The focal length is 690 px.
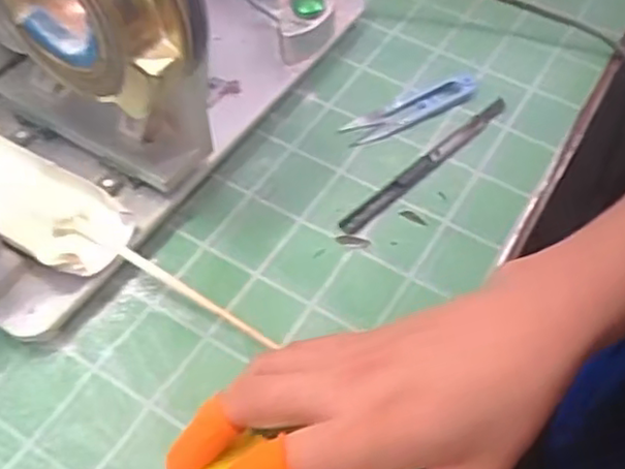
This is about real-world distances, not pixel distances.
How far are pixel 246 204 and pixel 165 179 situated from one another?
0.059 m

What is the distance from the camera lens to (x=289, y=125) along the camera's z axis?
18.76 inches

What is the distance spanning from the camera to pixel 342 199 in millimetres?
438

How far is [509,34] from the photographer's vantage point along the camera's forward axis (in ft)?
1.762

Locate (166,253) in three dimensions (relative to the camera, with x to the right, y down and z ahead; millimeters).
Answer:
(-87, 11, 416)

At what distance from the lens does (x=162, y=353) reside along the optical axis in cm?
37.7

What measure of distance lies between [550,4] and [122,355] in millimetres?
435

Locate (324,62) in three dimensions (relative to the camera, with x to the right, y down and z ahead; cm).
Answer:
(0.9, -12.7, 50.9)

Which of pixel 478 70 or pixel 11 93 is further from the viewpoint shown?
pixel 478 70

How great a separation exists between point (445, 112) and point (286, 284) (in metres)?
0.177

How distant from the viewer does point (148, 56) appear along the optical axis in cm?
31.2

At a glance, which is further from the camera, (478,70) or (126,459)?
(478,70)

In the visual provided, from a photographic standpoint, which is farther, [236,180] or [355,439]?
[236,180]

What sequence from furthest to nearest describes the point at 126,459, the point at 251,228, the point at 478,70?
the point at 478,70
the point at 251,228
the point at 126,459

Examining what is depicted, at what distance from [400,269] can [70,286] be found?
0.186 metres

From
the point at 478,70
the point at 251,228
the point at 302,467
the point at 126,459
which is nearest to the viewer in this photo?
the point at 302,467

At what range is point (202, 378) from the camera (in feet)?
1.209

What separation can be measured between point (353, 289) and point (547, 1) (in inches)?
12.80

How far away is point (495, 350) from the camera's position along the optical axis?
0.934 feet

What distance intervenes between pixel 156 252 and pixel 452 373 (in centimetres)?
21.2

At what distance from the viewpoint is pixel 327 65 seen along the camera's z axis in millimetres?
509

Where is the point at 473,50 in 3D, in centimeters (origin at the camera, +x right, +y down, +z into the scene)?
(12.3, -14.1, 52.8)

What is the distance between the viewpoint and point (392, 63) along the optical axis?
1.691ft
